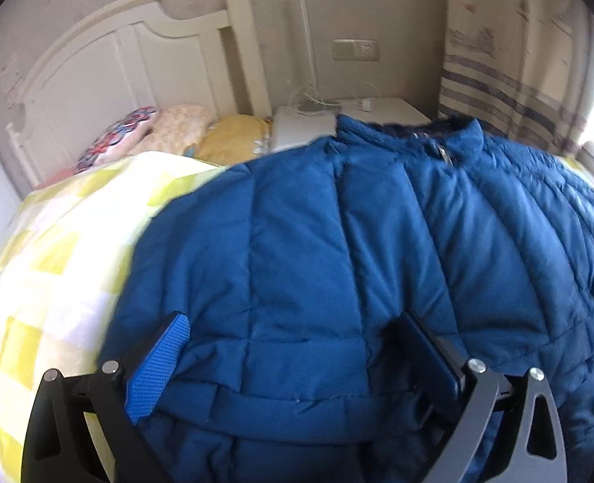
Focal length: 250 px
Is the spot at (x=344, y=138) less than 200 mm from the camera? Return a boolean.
false

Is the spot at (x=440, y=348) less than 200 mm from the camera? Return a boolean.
true

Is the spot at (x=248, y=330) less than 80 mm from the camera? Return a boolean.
false

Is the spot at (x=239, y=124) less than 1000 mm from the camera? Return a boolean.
true

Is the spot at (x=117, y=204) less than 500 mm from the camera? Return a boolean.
true

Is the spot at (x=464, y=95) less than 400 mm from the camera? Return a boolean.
false

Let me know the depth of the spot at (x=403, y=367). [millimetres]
It's 92 mm away.

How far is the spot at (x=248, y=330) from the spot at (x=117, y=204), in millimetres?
214 mm

